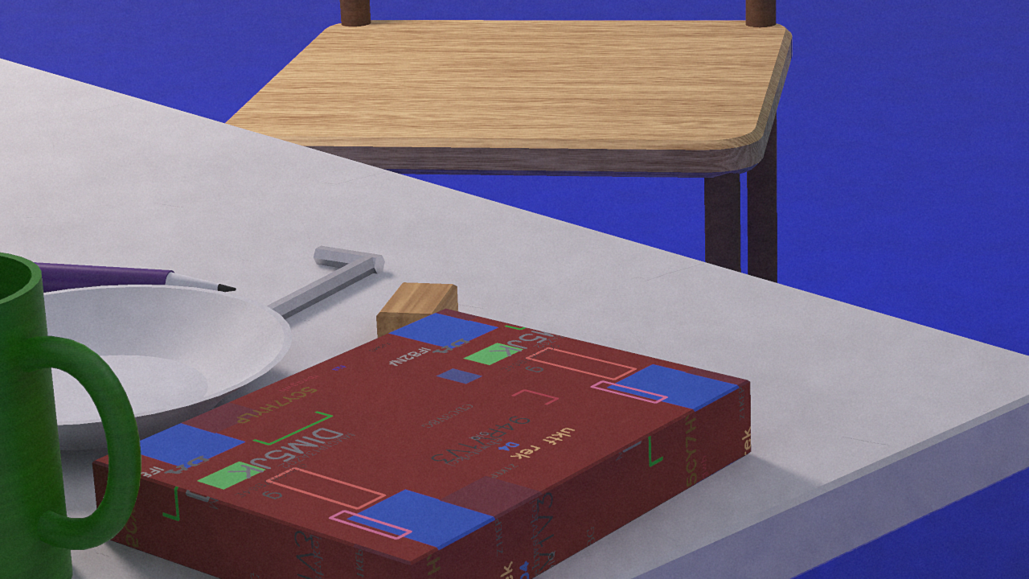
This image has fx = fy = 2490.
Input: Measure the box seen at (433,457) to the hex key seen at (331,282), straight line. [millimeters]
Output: 257 mm
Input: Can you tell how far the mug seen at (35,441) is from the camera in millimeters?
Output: 772 mm
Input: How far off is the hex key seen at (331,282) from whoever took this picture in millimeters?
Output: 1060 mm
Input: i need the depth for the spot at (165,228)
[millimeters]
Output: 1163 mm
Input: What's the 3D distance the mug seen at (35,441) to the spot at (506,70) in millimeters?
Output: 1396 mm
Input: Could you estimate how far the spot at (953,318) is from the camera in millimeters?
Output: 2855 mm
